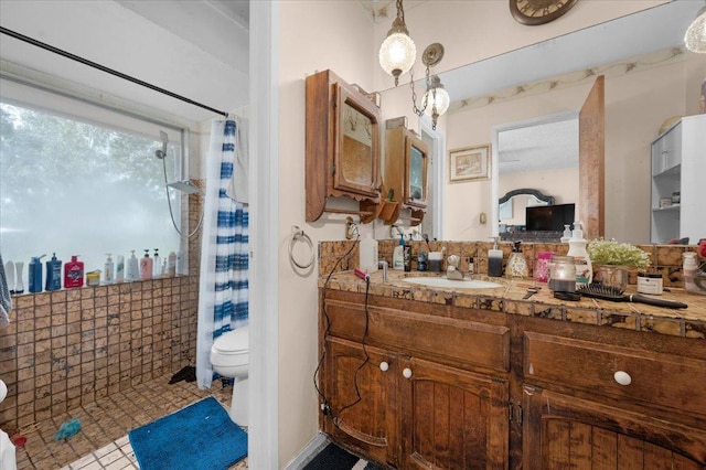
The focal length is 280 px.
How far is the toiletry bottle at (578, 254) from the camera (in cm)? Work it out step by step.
Opposite edges: (574, 222), (587, 284)
Real size ≈ 24.3 cm
Apparent size = √((587 - 574)² + (284 - 222)²) = 63 px
Distance from the camera = focal length · real size / apparent size = 280 · 24.3 / 63 = 108.0 cm
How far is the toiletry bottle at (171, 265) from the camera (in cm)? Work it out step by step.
Opposite edges: (172, 251), (170, 277)
Real size ≈ 22.1 cm
Apparent size = √((172 - 170)² + (277 - 251)²) = 26 px
Distance from the camera = focal length · real size / apparent size = 280 · 22.1 / 26 = 238.0 cm
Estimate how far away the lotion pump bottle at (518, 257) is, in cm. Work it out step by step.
Opposite edges: (517, 241), (517, 278)
Real size ≈ 18.4 cm
Apparent size = 278 - 241 = 37 px
Distance from the camera = focal length · real size / apparent size = 280 · 18.4 / 37 = 139.2 cm
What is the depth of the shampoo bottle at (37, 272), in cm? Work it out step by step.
Opposite edges: (37, 256), (34, 293)
Real size ≈ 22.9 cm
Apparent size = √((37 - 34)² + (293 - 256)²) = 37 px
Distance from the camera = focal length · real size / apparent size = 280 · 22.9 / 37 = 173.3 cm
